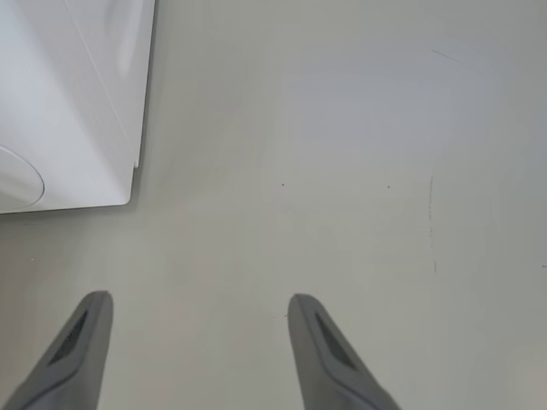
A string stretched from pixel (248, 26) to pixel (222, 86) would measure 0.080 m.
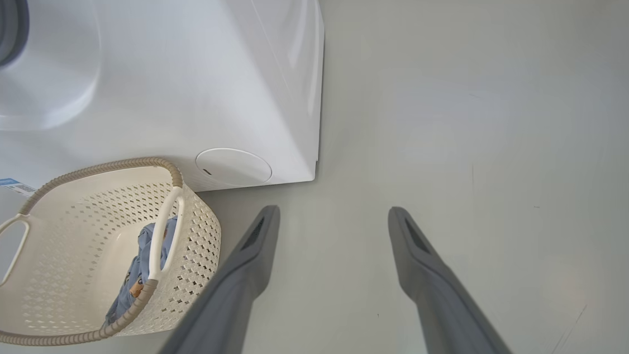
A string stretched from the basket at (97, 171) to the machine at (191, 80) would measure 0.253 m.
